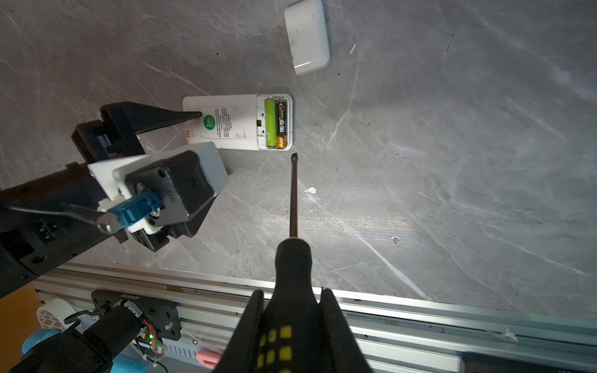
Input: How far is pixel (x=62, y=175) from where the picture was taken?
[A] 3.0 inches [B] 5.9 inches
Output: B
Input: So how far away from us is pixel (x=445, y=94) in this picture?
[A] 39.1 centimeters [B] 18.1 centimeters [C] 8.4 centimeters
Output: B
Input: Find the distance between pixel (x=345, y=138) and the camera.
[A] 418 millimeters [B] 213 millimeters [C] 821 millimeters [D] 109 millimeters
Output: B
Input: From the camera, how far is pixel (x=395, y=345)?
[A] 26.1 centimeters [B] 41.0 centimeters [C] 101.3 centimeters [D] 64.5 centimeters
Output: A
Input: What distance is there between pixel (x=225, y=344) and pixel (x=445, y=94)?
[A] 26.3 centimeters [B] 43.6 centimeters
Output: B
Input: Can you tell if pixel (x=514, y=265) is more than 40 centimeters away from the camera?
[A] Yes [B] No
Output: B
